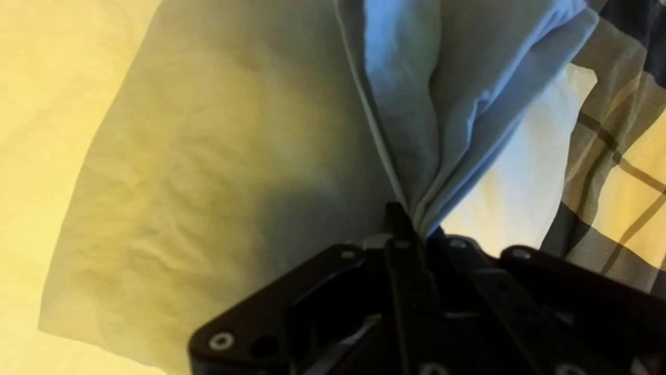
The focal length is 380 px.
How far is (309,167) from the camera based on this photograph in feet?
0.701

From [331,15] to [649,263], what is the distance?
0.498 metres

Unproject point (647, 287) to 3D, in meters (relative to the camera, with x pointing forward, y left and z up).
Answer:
(0.472, -0.385, -0.122)

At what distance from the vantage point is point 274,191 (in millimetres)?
217

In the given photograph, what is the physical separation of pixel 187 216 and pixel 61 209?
68 millimetres

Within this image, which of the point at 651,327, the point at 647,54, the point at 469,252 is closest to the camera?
the point at 651,327

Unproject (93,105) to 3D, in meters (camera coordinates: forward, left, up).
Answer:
(0.203, 0.129, 0.044)

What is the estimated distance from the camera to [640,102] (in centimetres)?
39.0

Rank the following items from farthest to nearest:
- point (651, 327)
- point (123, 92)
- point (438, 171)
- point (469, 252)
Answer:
point (123, 92), point (438, 171), point (469, 252), point (651, 327)

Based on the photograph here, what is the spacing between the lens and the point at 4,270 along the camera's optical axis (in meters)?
0.213

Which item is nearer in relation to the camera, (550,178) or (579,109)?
(550,178)

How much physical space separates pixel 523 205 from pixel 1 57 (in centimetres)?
33.7

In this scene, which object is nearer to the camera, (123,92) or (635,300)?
(635,300)

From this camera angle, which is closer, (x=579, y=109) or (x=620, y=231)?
(x=579, y=109)

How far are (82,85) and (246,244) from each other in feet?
0.394

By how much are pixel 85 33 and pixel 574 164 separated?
0.430 metres

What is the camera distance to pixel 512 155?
29.3cm

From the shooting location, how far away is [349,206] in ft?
0.702

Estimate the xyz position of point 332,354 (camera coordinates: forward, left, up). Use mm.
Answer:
(115, 1, -50)

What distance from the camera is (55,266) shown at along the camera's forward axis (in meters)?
0.218

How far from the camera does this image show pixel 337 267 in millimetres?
114

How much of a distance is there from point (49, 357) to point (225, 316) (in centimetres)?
21.4

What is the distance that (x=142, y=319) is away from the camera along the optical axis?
0.733ft
